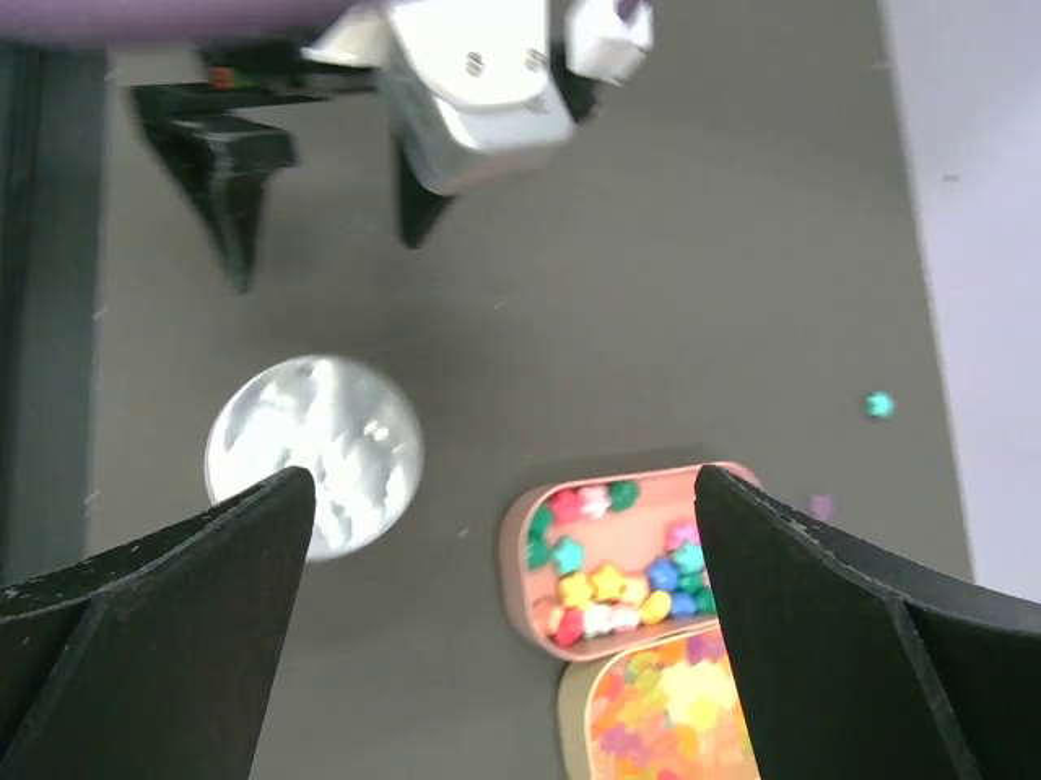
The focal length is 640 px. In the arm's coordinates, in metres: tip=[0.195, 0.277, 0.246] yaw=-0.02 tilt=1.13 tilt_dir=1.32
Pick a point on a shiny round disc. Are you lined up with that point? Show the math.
Shiny round disc: pixel (327, 415)
Where the gripper would land if it went straight down: (362, 501)
Offset right in the picture ≈ -0.017 m
Offset up in the picture ≈ 0.036 m
Picture right, in the arm's axes = (cos(yaw), sin(yaw)) = (cos(-0.02), sin(-0.02)) = (1.000, -0.020)
Picture up, in the arm's axes = (-sin(yaw), cos(yaw)) = (0.020, 1.000)
Move = offset right × picture right + offset up × picture up = -0.017 × (1.000, -0.020) + 0.036 × (0.020, 1.000) = (-0.016, 0.036) m
Goal = tip + move = (0.195, 0.277) + (-0.016, 0.036) = (0.179, 0.313) m
Length of the move = √((-0.016)² + 0.036²) = 0.039 m
Lined up (within 0.02 m)? 0.039 ≥ 0.02, so no
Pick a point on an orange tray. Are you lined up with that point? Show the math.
Orange tray: pixel (627, 537)
Where the gripper would land if it went straight down: (362, 501)
Offset right in the picture ≈ 0.198 m
Offset up in the picture ≈ -0.015 m
Picture right, in the arm's axes = (cos(yaw), sin(yaw)) = (cos(-0.02), sin(-0.02)) = (1.000, -0.020)
Picture up, in the arm's axes = (-sin(yaw), cos(yaw)) = (0.020, 1.000)
Move = offset right × picture right + offset up × picture up = 0.198 × (1.000, -0.020) + (-0.015) × (0.020, 1.000) = (0.198, -0.019) m
Goal = tip + move = (0.195, 0.277) + (0.198, -0.019) = (0.393, 0.258) m
Length of the move = √(0.198² + (-0.019)²) = 0.199 m
Lined up (within 0.02 m)? 0.199 ≥ 0.02, so no
